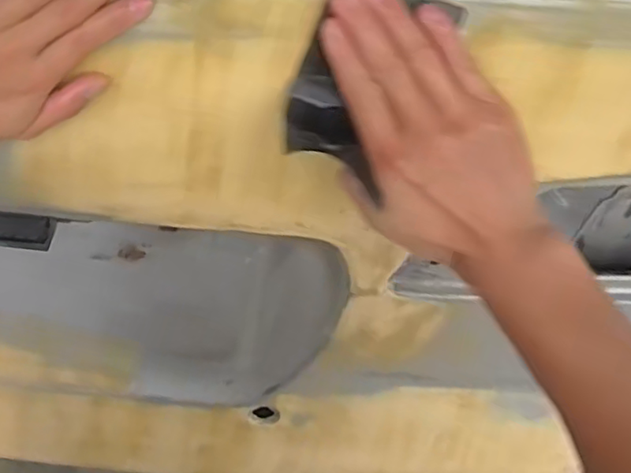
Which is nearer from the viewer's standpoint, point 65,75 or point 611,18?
point 65,75

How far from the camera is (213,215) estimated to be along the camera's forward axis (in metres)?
0.438

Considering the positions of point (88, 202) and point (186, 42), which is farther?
point (88, 202)

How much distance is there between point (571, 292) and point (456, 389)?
13.73 inches

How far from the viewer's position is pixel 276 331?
591mm

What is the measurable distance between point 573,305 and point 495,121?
0.105 m

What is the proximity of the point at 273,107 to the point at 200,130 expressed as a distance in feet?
0.169

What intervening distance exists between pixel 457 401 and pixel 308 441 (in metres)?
0.180

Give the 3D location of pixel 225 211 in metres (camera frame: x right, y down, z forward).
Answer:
(-0.071, -0.019, 0.434)

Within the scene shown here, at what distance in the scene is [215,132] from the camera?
0.380 metres

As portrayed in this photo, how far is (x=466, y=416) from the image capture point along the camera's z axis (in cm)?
70.3

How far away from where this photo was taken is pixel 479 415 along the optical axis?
701mm

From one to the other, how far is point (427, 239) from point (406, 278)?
17.7 cm

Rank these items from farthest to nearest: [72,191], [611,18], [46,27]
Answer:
[72,191], [611,18], [46,27]

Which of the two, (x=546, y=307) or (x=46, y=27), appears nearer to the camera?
(x=46, y=27)

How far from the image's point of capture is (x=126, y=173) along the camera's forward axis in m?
0.402

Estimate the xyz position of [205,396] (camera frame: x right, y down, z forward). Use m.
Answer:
(-0.127, 0.173, 0.645)

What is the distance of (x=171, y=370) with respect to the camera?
0.629m

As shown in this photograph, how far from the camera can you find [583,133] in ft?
1.387

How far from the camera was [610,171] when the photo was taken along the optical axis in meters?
0.448

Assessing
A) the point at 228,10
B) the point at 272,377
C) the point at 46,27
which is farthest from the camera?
the point at 272,377

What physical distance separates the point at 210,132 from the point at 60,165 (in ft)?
0.378

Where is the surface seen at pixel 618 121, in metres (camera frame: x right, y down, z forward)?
(0.185, -0.076, 0.420)
